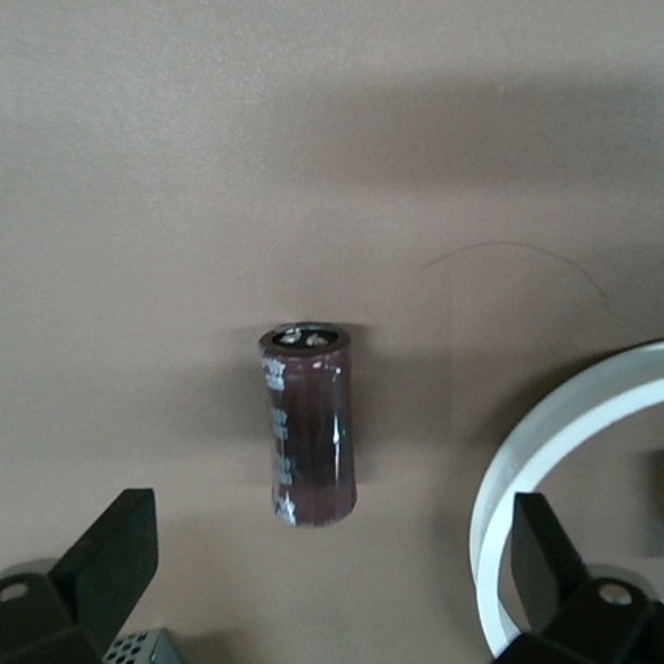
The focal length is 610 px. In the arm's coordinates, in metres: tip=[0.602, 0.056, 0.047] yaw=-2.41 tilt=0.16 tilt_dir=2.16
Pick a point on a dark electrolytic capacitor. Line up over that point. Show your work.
Dark electrolytic capacitor: pixel (308, 422)
Spot straight below the gripper: (342, 464)
Gap right in the image ≈ -0.009 m
Gap up in the image ≈ 0.018 m
Image right, in the arm's axes = (cos(yaw), sin(yaw)) = (cos(-2.41), sin(-2.41)) = (-0.744, -0.668)
Image up, in the arm's axes = (-sin(yaw), cos(yaw)) = (0.668, -0.744)
Move = gap right * image right + gap up * image up = -0.009 * (-0.744, -0.668) + 0.018 * (0.668, -0.744) = (0.019, -0.007) m
New position = tip + move = (0.602, 0.056) + (0.019, -0.007) = (0.621, 0.049) m
Distance to move = sqrt(0.019^2 + (-0.007)^2) = 0.02025 m
Already lined up (within 0.02 m)? 0.02025 >= 0.02, so no
